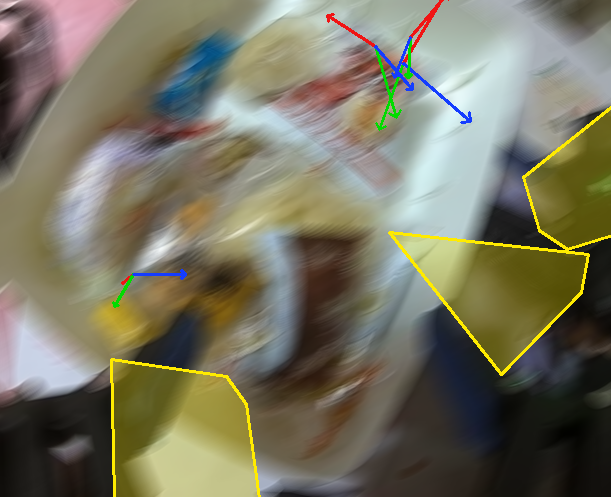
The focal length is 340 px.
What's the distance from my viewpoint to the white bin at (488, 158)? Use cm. The camera is 16.9 centimeters from the white bin at (488, 158).
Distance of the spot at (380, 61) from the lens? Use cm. The spot at (380, 61) sits about 18.9 centimeters away.
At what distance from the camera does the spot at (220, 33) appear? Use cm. 24.0 centimeters.
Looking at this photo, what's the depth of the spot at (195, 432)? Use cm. 13.6 centimeters from the camera.
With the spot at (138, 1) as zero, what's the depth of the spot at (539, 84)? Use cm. 12.2 centimeters farther.
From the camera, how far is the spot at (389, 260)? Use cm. Roughly 19.5 centimeters.
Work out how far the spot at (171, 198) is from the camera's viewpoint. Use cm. It's roughly 18.8 centimeters from the lens.
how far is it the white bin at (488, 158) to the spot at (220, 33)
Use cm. Approximately 23.2 centimeters.
